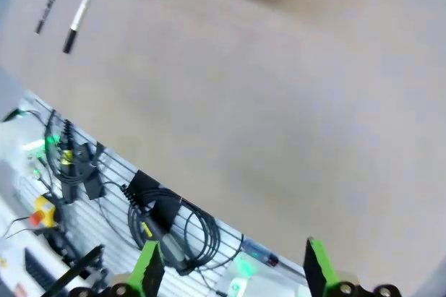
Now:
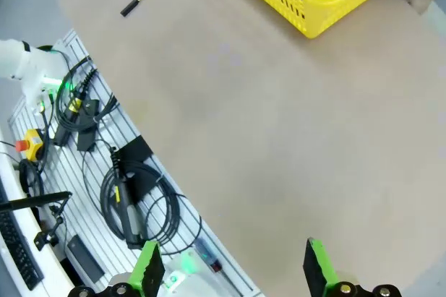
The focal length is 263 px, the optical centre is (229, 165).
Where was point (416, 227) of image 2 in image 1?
[445, 196]
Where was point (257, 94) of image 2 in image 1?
[253, 90]
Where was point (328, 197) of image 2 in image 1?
[351, 186]
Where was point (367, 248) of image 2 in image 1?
[399, 228]
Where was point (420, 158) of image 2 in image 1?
[439, 125]
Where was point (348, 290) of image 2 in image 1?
on the gripper
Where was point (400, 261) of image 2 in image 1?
[433, 233]
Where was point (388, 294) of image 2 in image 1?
on the gripper
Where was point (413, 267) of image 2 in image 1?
out of view
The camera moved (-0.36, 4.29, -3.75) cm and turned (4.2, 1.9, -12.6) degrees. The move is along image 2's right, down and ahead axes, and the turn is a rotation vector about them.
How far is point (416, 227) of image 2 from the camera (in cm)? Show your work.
In image 1: (445, 196)
Lens distortion: too large to triangulate
Depth ≈ 36.5 cm
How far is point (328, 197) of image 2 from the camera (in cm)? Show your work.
In image 1: (351, 186)
Lens distortion: too large to triangulate
Depth ≈ 39.8 cm
